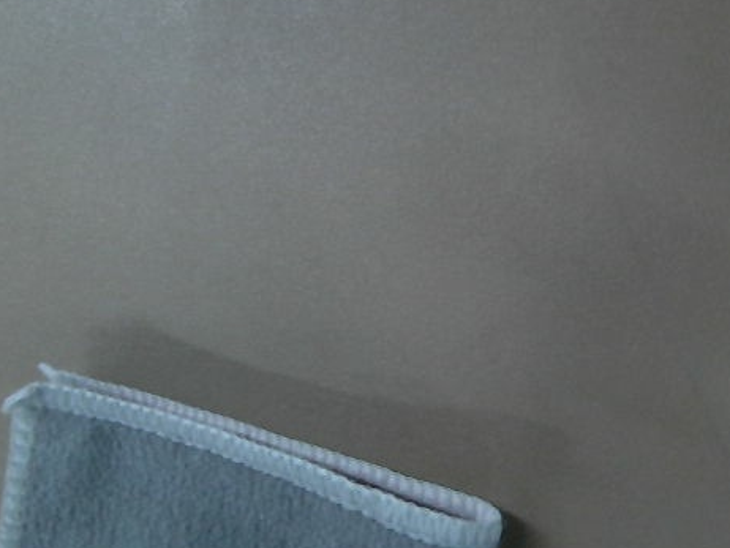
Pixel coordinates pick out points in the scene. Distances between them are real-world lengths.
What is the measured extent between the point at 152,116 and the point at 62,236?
3.9 cm

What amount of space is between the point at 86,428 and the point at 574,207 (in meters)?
0.125

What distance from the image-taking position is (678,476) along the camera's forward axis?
0.150 metres

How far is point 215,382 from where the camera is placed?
178 millimetres

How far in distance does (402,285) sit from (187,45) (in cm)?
7.8

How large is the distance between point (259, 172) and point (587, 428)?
94 mm

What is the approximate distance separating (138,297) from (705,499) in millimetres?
138

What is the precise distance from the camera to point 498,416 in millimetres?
160

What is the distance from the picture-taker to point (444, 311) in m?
0.163

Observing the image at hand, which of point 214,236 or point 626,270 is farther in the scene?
point 214,236

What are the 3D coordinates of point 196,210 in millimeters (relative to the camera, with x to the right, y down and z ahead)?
(-40, -15, 178)

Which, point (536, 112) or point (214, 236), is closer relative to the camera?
point (536, 112)

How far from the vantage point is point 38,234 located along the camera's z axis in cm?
19.0

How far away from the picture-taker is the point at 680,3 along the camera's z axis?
0.148 meters

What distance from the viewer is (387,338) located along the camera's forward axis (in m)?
0.166

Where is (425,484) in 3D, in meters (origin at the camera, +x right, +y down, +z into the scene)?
(0.014, 0.047, 0.162)

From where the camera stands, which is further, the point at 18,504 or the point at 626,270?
the point at 18,504

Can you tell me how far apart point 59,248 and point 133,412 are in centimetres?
4.7

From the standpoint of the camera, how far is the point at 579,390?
0.155m

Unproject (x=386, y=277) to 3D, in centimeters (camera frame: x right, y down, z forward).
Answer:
(0.5, 0.1, 16.6)

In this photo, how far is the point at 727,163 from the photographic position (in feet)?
0.481
